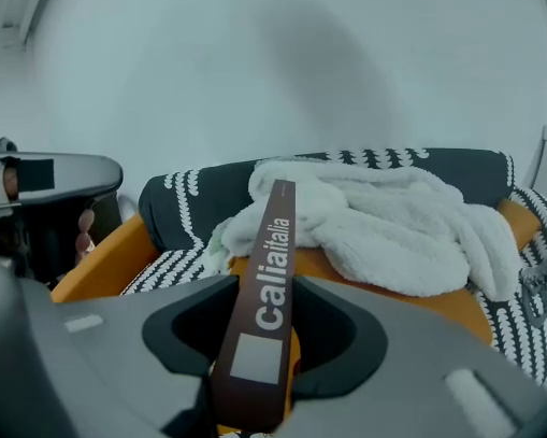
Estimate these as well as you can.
Distance of point [196, 144] from the lens? 47.0 cm
Depth estimate for point [205, 185], please. 47.9 cm
Which is the more distant of point [153, 149] and point [204, 93]? point [153, 149]
